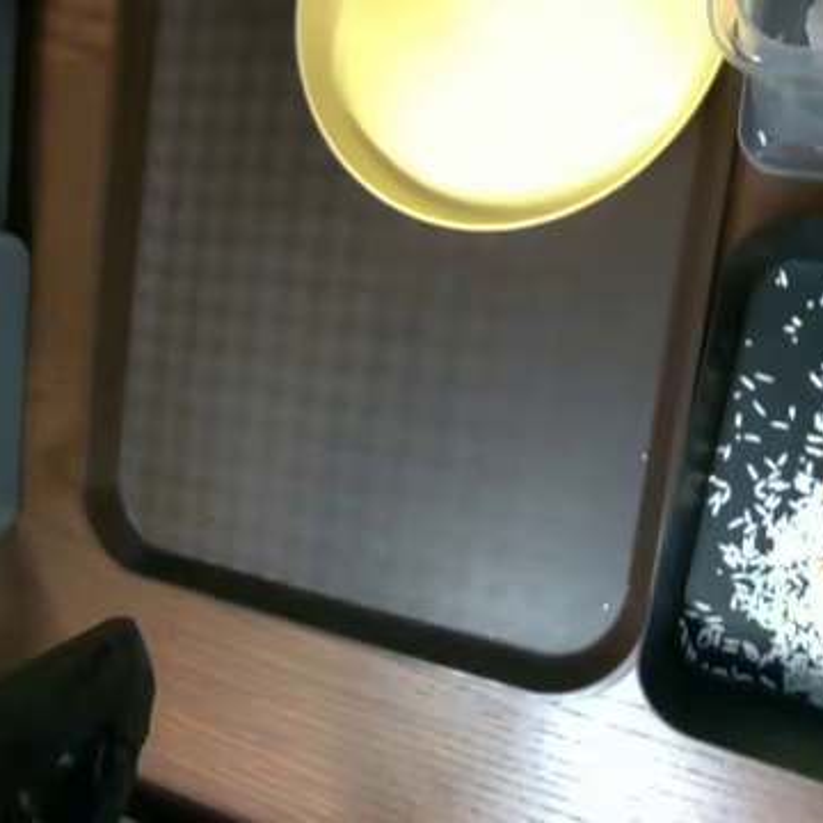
Query: Gripper needs to face the black tray near (764, 723). What's the shift across and up/down? Roughly is fine.
Result: Right 10 cm and down 16 cm.
Query: Along the approach direction, how far is the black tray near (764, 723) past the fingertips? Roughly is fine.
Result: 14 cm.
Query: The yellow plate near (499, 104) is how far from the camera? Roughly is fine.
Result: 31 cm.
Query: From the camera's perspective on the wrist, up or down to point at the yellow plate?
Result: Up.
